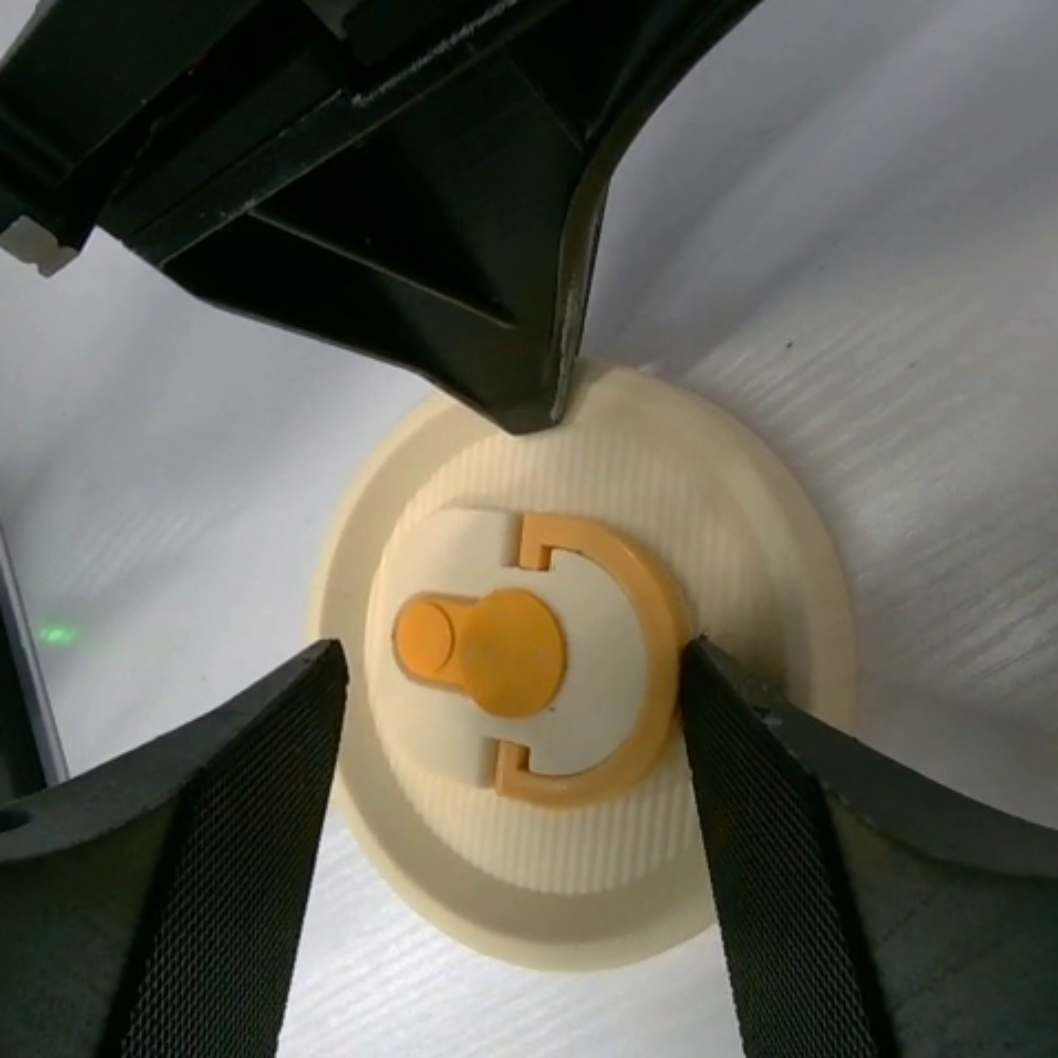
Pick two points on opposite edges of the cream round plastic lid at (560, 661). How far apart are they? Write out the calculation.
Actual size: about 11.4 cm
Opposite edges: (399, 890), (731, 421)
Apparent size = sqrt((731 - 399)^2 + (890 - 421)^2) = 575 px
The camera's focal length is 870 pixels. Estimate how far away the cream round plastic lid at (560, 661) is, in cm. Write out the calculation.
Distance = focal length * actual size / apparent size = 870 * 11.4 / 575 = 17.2 cm
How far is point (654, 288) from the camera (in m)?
0.171
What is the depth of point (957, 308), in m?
0.140
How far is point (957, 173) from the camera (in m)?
0.141
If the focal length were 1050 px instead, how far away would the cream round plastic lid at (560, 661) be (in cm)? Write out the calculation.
Distance = focal length * actual size / apparent size = 1050 * 11.4 / 575 = 20.8 cm
